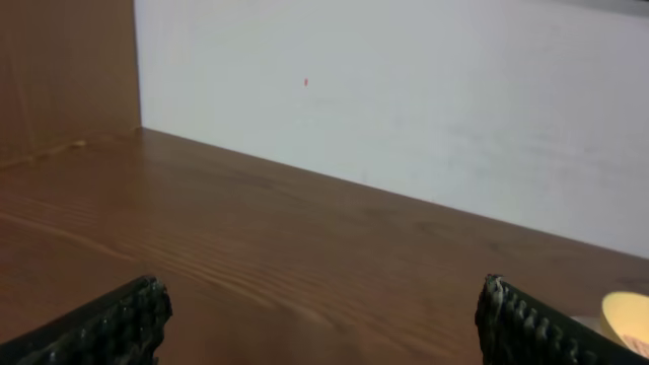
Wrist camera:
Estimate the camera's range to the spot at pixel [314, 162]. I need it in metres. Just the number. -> 0.647
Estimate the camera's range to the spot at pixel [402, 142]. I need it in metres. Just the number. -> 0.590
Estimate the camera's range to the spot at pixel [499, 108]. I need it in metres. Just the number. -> 0.534
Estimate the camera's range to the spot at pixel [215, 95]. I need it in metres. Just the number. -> 0.644
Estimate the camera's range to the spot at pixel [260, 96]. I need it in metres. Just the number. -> 0.624
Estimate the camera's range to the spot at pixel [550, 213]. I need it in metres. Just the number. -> 0.582
